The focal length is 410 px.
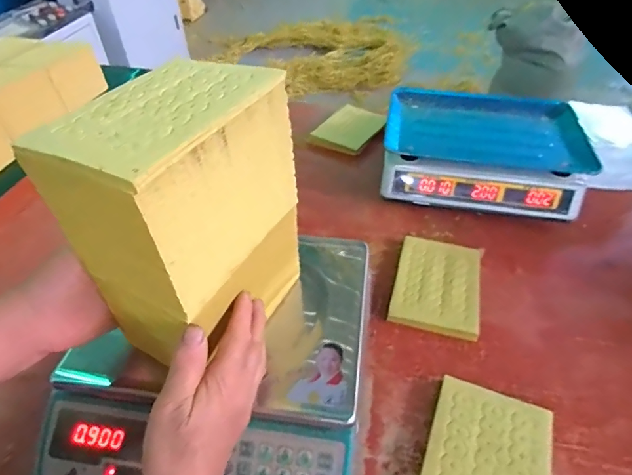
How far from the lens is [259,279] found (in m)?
0.395

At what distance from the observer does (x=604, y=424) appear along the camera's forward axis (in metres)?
0.448

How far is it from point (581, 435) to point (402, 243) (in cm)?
32.6

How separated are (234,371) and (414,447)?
24.4 cm

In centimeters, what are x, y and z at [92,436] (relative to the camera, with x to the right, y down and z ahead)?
(-21.4, 19.0, 39.4)

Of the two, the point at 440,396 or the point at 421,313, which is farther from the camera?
the point at 421,313

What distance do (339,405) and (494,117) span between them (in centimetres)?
61.5

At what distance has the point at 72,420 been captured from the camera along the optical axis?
1.327 ft

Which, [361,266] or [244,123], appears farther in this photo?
[361,266]

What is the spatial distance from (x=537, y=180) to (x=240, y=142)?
0.524 meters

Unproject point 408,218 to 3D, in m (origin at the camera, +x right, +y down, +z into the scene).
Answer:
(0.157, -0.033, 0.699)

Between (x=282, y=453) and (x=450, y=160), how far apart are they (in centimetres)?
50.4

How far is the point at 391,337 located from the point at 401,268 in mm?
117

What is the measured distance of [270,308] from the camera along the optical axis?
17.13 inches

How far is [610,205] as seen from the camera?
0.727 metres

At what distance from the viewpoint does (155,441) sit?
0.896 feet

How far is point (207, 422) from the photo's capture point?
0.285 m

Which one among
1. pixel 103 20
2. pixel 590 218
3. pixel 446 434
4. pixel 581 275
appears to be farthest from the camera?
pixel 103 20

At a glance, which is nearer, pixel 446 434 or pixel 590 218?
pixel 446 434

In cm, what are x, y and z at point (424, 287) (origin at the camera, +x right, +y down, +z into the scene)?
(15.2, 7.0, 57.7)

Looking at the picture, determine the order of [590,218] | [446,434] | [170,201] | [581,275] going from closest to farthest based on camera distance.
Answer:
[170,201]
[446,434]
[581,275]
[590,218]

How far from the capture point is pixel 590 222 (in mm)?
693

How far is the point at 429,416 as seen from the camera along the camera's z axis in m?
0.463
